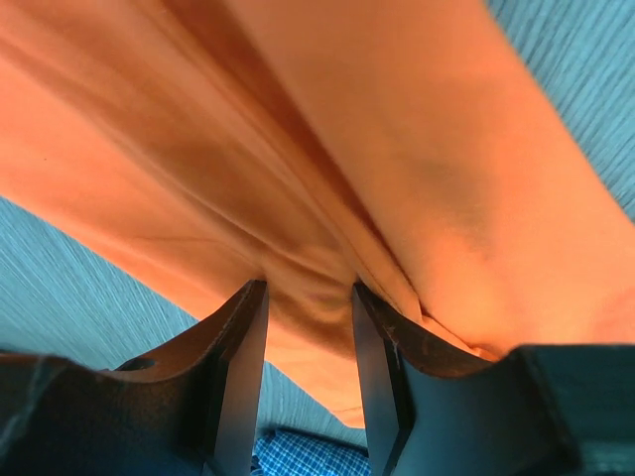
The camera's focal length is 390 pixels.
From where the picture was taken, the orange cloth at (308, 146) is about 11 cm away.
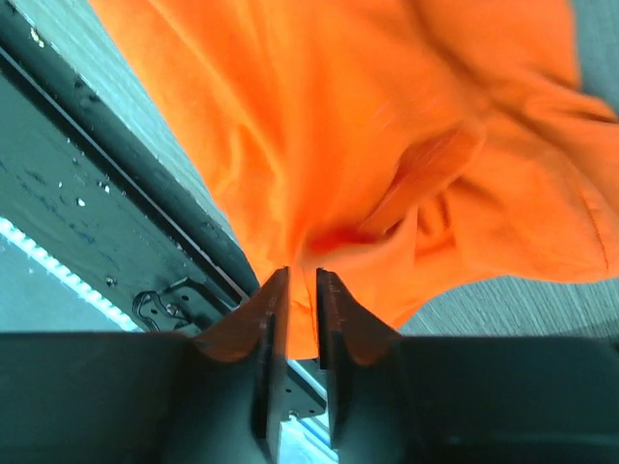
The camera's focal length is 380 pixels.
From where the picture was taken, the orange cloth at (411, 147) is about 18 cm away.
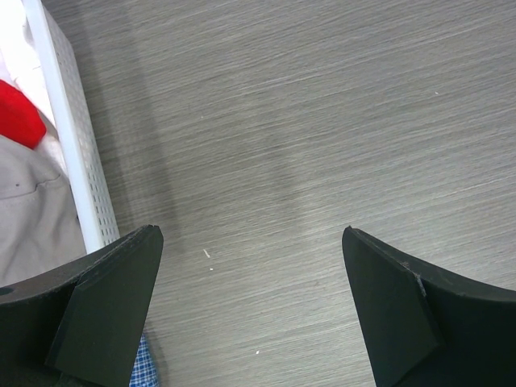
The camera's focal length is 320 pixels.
From where the picture was taken, the blue checked cloth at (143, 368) is about 31 cm away.
